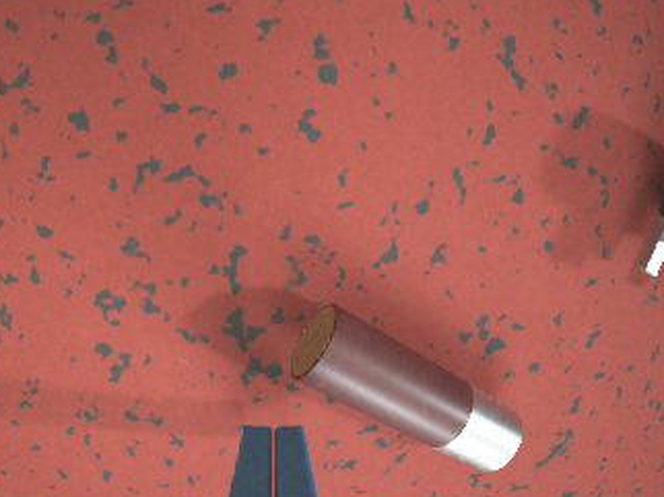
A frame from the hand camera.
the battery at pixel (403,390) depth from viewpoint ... 10.5 centimetres
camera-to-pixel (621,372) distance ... 14.3 centimetres
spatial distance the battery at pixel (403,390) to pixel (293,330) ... 3.3 centimetres
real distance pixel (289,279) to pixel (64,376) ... 7.2 centimetres
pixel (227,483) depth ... 13.0 centimetres
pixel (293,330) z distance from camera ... 11.9 centimetres
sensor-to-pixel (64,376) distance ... 11.3 centimetres
